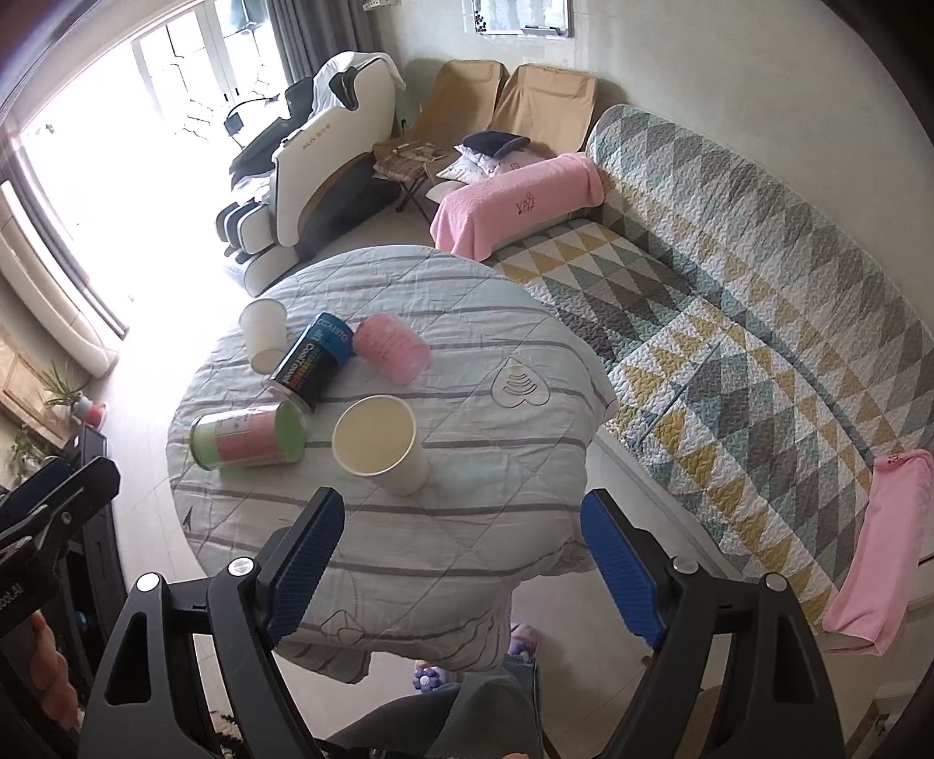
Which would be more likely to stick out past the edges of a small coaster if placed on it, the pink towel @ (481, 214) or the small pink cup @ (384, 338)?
the pink towel
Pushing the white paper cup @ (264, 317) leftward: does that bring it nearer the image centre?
no
